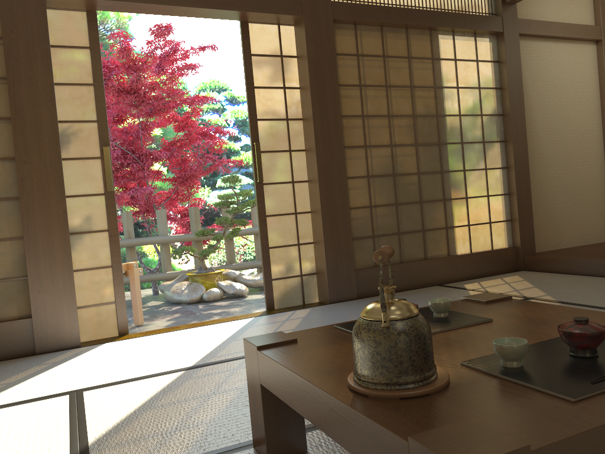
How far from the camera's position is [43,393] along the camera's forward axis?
2422mm

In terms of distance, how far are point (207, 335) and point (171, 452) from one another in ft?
5.47

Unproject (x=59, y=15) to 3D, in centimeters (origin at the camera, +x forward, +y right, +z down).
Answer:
(350, -162, -141)

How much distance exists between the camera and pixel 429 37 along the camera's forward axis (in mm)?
4614

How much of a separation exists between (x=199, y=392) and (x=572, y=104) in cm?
484

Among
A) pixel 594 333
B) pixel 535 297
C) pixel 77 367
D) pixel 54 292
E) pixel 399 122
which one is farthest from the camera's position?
pixel 399 122

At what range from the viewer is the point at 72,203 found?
3.52m

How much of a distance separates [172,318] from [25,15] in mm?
2614

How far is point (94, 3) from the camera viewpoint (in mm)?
3465

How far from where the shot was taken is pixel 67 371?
9.07 feet

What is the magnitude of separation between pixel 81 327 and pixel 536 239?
13.5 feet

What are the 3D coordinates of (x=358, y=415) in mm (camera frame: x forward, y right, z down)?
(994, 107, 358)

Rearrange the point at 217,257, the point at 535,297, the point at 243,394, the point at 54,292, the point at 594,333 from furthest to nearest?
1. the point at 217,257
2. the point at 535,297
3. the point at 54,292
4. the point at 243,394
5. the point at 594,333

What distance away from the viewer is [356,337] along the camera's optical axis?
3.63ft

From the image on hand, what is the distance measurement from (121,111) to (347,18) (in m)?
3.73

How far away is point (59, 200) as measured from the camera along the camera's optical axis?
3304 mm

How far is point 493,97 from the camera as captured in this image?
491cm

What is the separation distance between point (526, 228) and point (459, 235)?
2.41ft

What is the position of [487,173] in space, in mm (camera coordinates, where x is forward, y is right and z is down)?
(4863, 1714, -496)

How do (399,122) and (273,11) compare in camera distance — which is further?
(399,122)

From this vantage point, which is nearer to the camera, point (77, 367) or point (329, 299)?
point (77, 367)

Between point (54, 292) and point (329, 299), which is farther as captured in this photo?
point (329, 299)

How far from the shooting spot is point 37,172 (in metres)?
3.25
